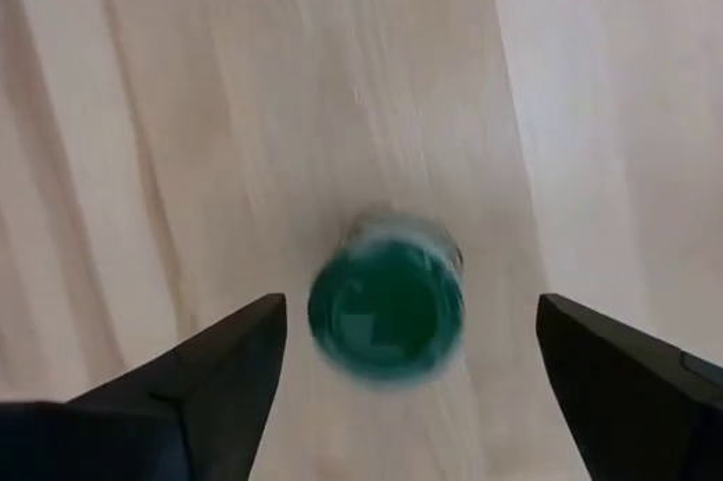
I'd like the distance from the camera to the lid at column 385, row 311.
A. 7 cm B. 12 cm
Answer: B
